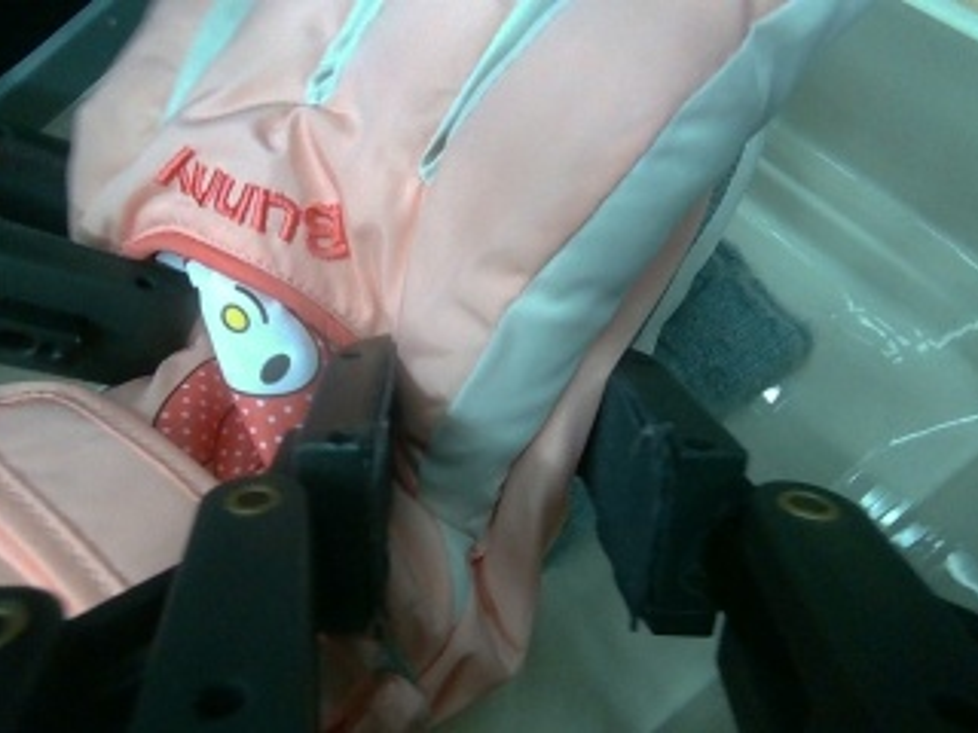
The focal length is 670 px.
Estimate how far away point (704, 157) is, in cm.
6.3
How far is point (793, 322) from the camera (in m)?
0.16
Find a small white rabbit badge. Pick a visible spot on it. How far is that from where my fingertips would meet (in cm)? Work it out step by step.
Where the fingertips would meet: at (476, 404), depth ≈ 11.2 cm
Small white rabbit badge: at (252, 337), depth ≈ 9.1 cm
Ahead = object depth − fingertip depth = 9.1 − 11.2 = -2.1 cm
Right of the fingertips ≈ -3.2 cm
Down from the fingertips ≈ -1.0 cm
Distance = √(ahead² + right² + down²) = √((-2.1)² + (-3.2)² + (-1.0)²) = 4.0 cm
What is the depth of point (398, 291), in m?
0.09
